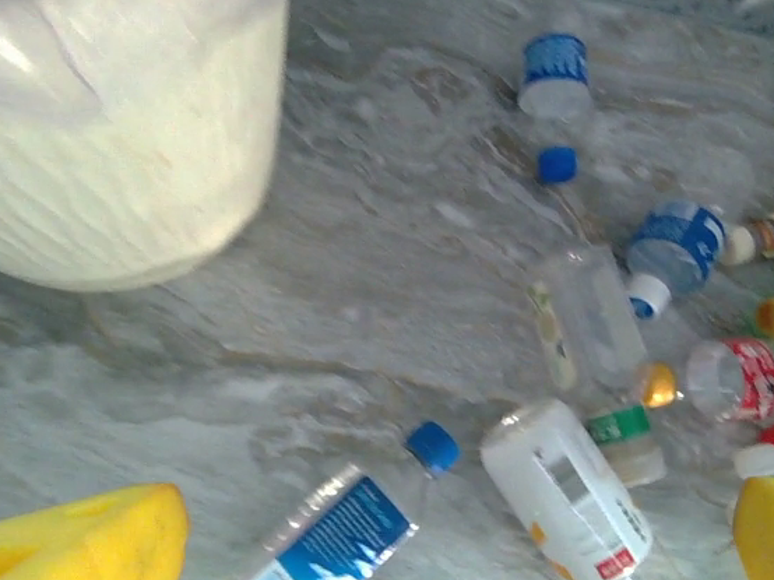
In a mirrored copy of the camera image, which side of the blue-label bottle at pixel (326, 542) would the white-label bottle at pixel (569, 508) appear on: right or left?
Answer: Left.
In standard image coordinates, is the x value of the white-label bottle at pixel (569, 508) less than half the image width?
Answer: No.
